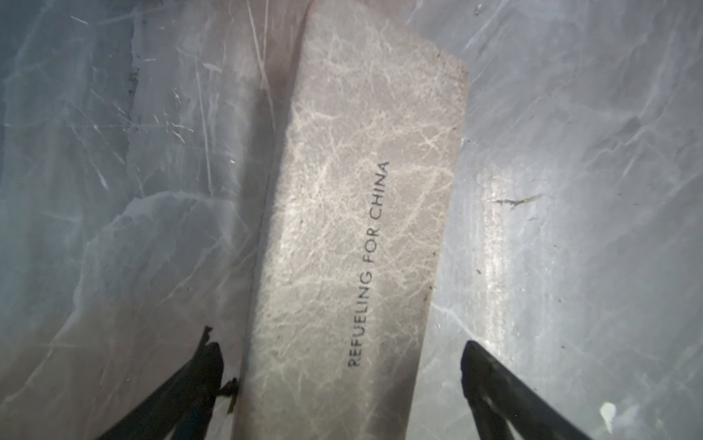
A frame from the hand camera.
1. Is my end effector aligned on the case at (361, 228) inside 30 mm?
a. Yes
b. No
b
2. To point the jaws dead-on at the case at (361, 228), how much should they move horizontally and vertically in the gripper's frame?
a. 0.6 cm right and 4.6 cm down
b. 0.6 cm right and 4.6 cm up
b
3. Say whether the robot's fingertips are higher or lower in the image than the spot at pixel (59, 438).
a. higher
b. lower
a
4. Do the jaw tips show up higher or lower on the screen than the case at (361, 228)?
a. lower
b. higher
a
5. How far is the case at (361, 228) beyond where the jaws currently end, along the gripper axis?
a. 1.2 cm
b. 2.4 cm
a
